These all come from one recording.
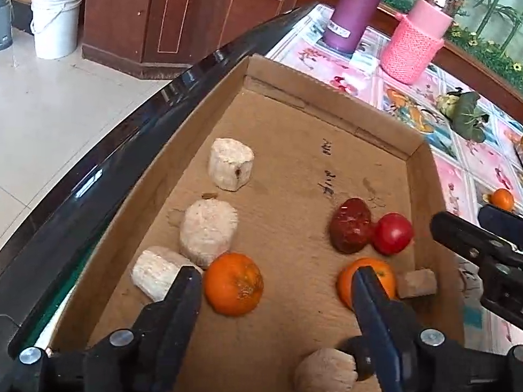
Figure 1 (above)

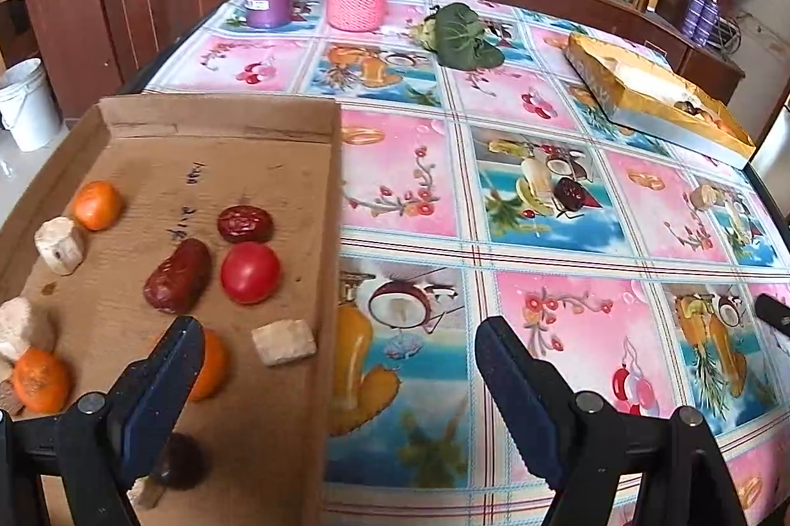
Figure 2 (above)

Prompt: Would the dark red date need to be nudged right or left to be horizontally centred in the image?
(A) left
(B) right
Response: B

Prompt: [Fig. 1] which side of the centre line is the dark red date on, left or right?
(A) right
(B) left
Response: A

